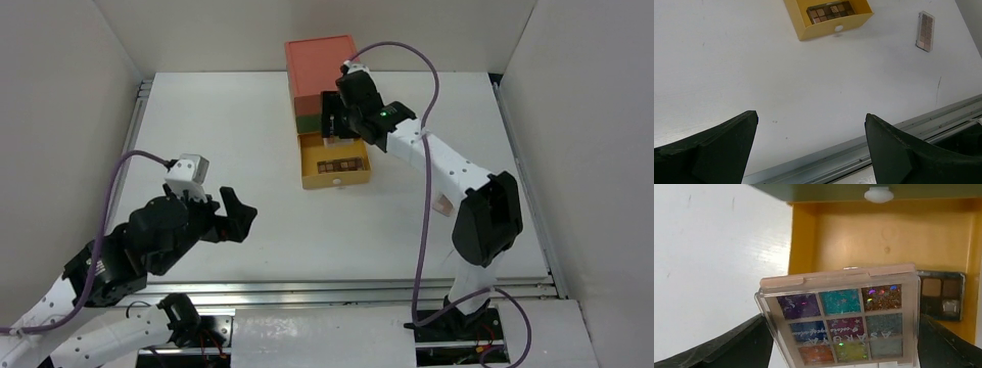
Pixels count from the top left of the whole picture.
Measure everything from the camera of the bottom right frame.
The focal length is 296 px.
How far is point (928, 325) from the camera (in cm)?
12.6
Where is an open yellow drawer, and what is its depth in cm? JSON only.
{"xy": [887, 240], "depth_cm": 32.9}
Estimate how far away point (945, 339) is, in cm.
10.7
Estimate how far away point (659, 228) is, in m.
0.391
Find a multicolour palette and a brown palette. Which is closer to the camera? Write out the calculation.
Multicolour palette: at (834, 304), depth ≈ 14.4 cm
Brown palette: at (943, 292), depth ≈ 31.2 cm
Comparison: 14.4 < 31.2
Answer: multicolour palette
